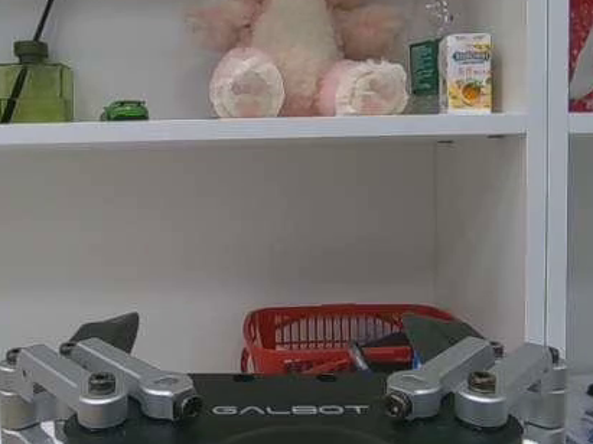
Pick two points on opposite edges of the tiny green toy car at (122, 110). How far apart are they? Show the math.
True size ≈ 3.9 cm
Edges: (104, 110), (146, 110)
Size in pixels = 146 - 104 = 42 px
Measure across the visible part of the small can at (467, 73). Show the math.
True size ≈ 4.6 cm
Edges: (440, 73), (491, 73)
Size in pixels = 491 - 440 = 51 px
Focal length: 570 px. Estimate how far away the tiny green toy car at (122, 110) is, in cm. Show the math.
Distance from the camera = focal length * true size / size in pixels = 570 * 3.9 / 42 = 52.9 cm
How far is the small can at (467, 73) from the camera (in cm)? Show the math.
Distance from the camera = focal length * true size / size in pixels = 570 * 4.6 / 51 = 51.4 cm
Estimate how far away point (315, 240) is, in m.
0.741
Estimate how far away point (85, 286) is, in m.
0.741
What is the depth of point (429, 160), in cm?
73.7
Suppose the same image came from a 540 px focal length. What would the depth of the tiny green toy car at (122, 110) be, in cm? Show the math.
Distance from the camera = focal length * true size / size in pixels = 540 * 3.9 / 42 = 50.1 cm
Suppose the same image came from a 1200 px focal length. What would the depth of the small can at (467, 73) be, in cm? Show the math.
Distance from the camera = focal length * true size / size in pixels = 1200 * 4.6 / 51 = 108.2 cm
